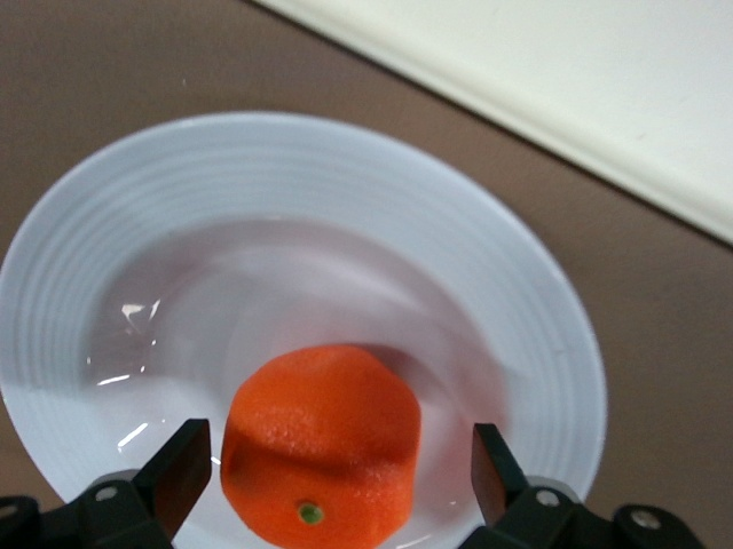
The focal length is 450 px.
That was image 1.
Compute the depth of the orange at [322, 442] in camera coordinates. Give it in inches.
5.1
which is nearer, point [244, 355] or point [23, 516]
point [23, 516]
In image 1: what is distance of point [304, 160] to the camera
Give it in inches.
5.2
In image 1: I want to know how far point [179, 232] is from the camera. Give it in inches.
5.8
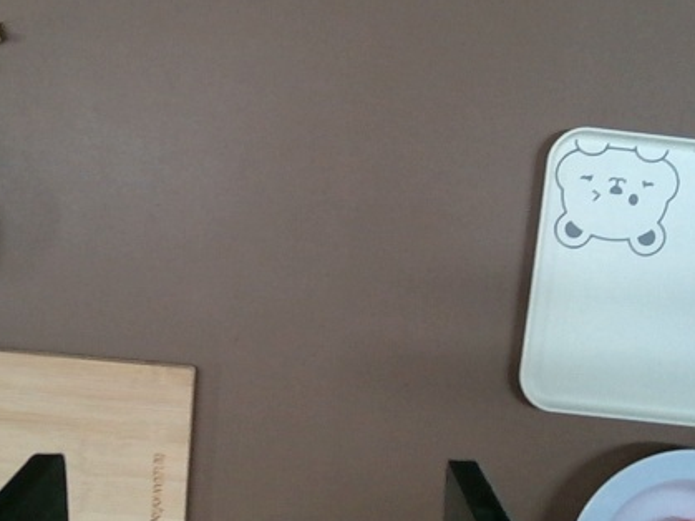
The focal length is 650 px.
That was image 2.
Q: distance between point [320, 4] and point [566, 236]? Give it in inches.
12.4
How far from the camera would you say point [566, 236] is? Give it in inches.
24.3
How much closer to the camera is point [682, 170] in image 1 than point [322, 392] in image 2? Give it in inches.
18.8
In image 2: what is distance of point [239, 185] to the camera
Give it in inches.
23.6
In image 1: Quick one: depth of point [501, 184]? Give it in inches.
5.8
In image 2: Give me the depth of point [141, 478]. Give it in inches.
23.5
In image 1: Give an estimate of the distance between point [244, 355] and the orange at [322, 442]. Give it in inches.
2.6
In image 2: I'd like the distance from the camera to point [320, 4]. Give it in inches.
23.3
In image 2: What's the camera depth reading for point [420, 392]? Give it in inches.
24.5
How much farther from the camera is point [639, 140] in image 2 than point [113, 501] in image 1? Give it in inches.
20.2
